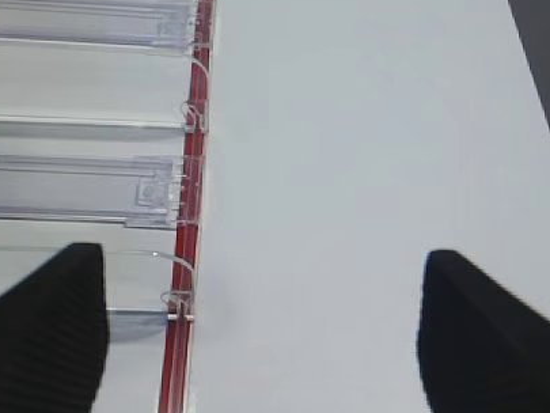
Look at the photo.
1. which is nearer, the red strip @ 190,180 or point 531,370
I'd say point 531,370.
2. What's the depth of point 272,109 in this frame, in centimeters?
I'd estimate 37.0 centimeters.
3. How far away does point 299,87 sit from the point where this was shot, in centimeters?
Roughly 38.1 centimeters.
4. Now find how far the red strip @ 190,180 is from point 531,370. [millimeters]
approx 272 millimeters
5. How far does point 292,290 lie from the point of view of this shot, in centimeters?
The depth is 31.4 centimeters.
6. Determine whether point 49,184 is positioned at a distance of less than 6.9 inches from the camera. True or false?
False.
